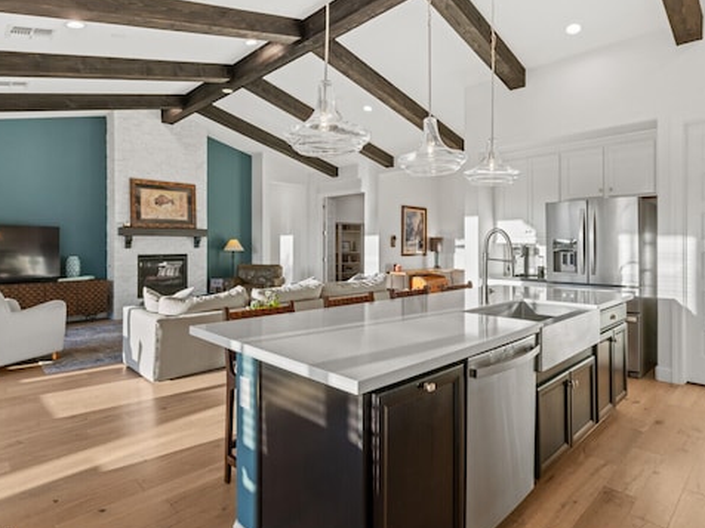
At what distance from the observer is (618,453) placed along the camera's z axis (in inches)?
103

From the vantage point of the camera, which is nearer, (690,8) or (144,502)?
(144,502)

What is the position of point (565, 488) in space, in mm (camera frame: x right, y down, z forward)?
(1074, 1131, 2270)

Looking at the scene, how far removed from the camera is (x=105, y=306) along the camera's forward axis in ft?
25.2

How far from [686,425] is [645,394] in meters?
0.64

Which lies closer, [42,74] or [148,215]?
[42,74]

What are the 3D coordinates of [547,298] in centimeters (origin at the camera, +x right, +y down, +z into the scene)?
(131, 23, 299)

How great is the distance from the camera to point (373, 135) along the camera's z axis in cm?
815

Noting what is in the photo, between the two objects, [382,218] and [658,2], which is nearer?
[658,2]

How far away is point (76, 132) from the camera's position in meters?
7.66

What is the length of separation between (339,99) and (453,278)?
444 cm

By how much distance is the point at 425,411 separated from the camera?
152cm

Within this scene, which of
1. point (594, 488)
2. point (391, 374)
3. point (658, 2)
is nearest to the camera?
point (391, 374)

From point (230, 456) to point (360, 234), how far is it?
344 inches

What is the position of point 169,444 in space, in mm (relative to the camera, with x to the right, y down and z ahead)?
(-1126, 1119, 2967)

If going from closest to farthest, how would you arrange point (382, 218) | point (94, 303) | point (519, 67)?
point (519, 67) < point (94, 303) < point (382, 218)

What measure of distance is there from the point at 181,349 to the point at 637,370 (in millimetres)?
4110

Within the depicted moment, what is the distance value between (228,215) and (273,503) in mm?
8395

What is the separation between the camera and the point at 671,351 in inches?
155

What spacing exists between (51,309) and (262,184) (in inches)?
209

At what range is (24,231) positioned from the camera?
702cm

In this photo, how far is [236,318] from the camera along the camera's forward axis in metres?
2.54

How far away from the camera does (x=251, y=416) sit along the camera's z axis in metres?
1.85
